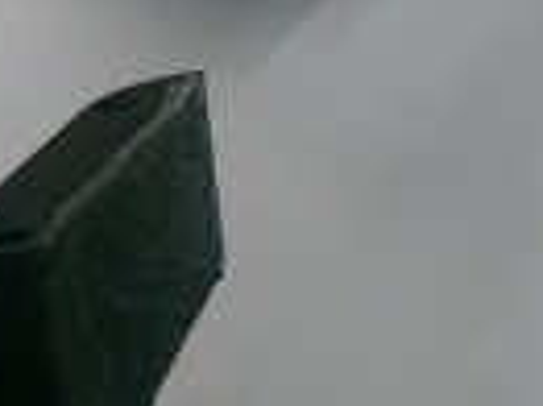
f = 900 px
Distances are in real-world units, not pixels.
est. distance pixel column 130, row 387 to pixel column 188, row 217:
2.0 centimeters
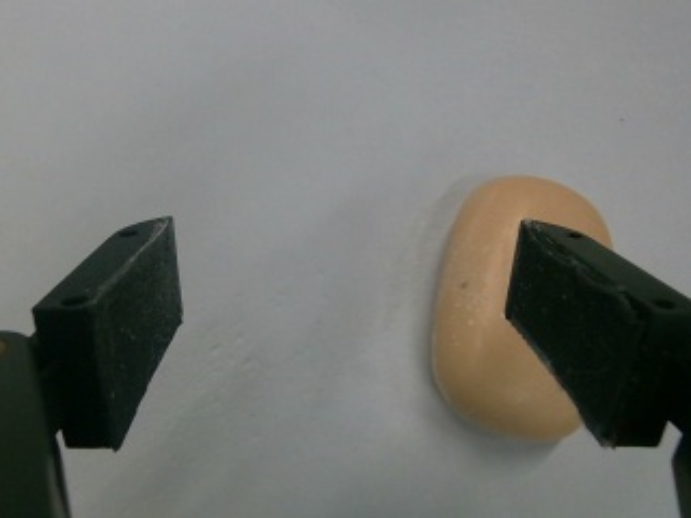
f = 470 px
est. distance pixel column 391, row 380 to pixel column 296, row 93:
12.6 centimeters
